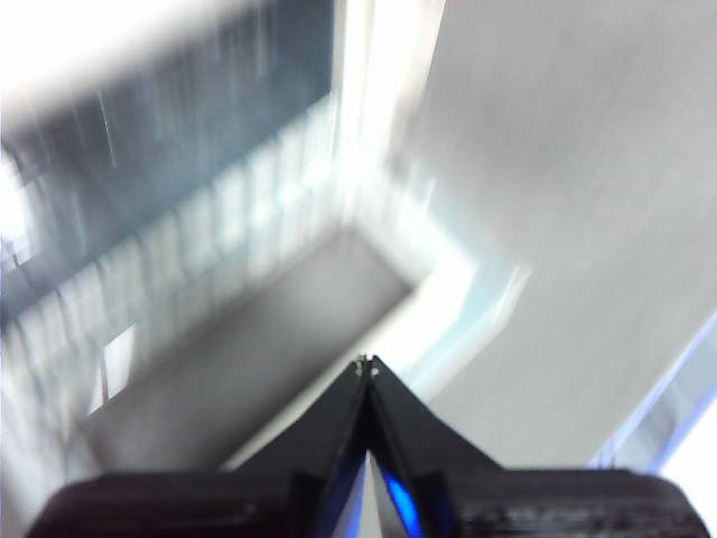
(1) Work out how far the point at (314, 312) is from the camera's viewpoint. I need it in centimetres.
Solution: Roughly 36.3 cm from the viewpoint.
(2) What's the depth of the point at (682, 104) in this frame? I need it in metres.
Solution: I'd say 0.466 m.
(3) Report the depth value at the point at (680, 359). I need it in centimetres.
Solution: 37.8 cm or so.
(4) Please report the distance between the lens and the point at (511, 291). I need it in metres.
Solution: Estimated at 0.336 m.
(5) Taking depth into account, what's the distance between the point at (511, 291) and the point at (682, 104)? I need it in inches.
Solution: My estimate is 11.2 in.
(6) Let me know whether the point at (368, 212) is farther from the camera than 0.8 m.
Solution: Nope.
